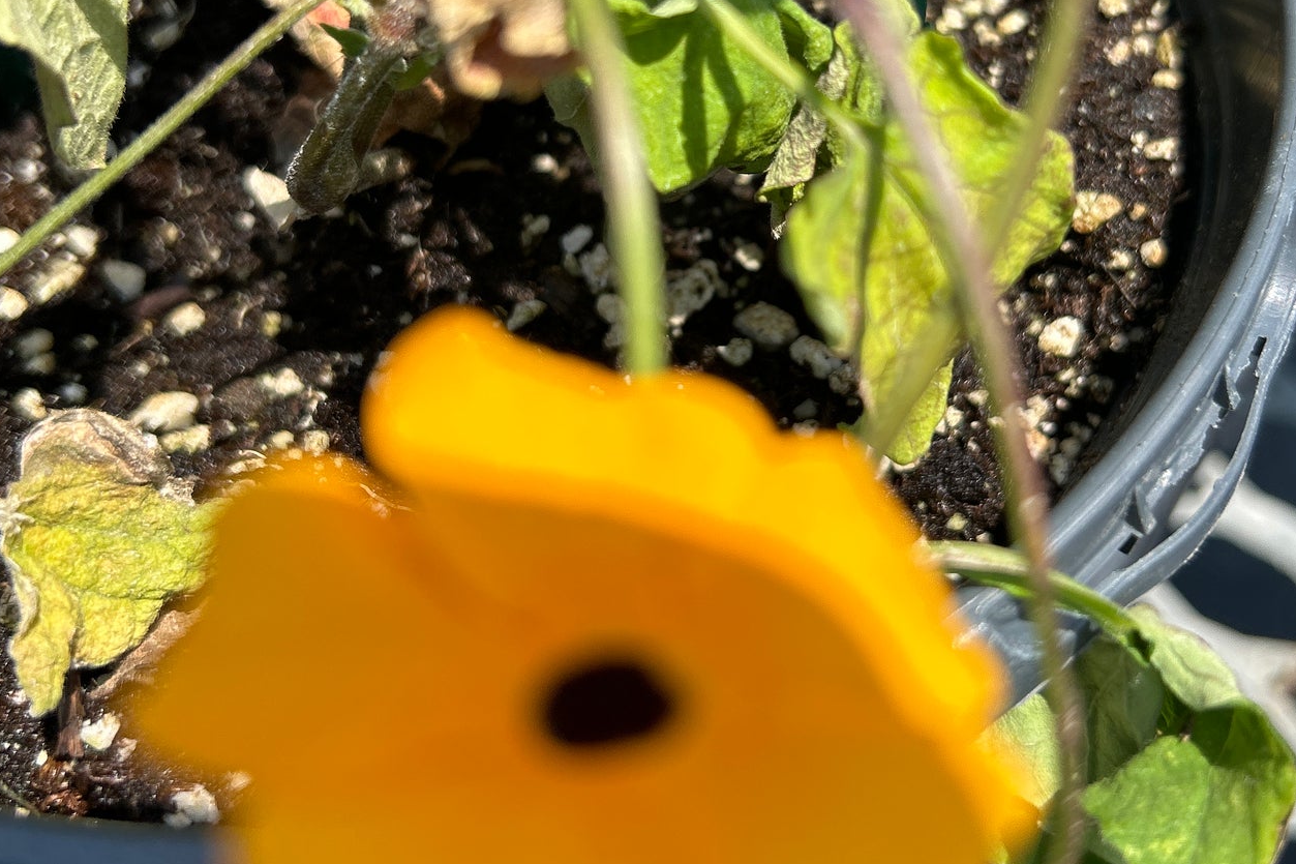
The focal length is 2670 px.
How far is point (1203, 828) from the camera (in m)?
0.186
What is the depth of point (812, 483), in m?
0.115
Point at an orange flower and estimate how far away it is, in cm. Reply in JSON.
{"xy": [583, 715], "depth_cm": 12.6}
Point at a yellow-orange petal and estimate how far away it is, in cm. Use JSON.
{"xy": [669, 480], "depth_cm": 11.5}
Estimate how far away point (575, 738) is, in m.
0.125
